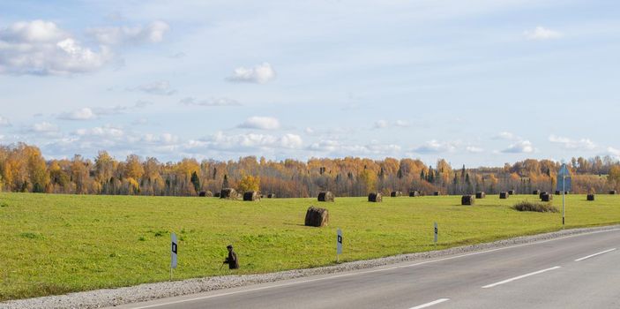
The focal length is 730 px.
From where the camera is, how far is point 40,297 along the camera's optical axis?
16.1 meters

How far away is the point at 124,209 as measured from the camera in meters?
49.8

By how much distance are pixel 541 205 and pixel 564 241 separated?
38.6m

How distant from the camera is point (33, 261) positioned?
1064 inches

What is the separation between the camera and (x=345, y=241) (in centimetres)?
3712

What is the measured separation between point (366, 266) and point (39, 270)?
11.4 meters

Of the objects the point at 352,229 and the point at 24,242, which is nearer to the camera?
the point at 24,242

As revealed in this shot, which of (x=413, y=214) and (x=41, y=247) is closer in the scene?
(x=41, y=247)

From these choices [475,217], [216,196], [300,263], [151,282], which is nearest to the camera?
[151,282]

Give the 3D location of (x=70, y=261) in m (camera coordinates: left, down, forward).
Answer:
(9.04, 4.04, 27.44)

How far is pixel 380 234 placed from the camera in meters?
41.1

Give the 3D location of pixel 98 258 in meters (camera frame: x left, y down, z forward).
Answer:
(8.27, 4.05, 28.45)

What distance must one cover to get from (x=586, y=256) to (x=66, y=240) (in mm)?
21400

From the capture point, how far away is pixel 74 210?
45.8 m

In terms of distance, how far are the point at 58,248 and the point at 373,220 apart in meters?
28.6

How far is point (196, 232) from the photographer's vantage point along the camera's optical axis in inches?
1469

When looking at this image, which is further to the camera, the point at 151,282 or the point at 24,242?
the point at 24,242

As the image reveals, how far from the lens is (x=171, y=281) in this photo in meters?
19.5

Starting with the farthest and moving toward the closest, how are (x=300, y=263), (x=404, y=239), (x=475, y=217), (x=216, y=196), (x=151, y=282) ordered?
(x=216, y=196) > (x=475, y=217) > (x=404, y=239) > (x=300, y=263) > (x=151, y=282)

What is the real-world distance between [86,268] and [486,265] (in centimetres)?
1413

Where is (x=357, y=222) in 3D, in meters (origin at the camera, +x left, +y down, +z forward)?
(-3.30, 4.74, 50.47)

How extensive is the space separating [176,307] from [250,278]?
5906 mm

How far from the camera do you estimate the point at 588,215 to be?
70.3m
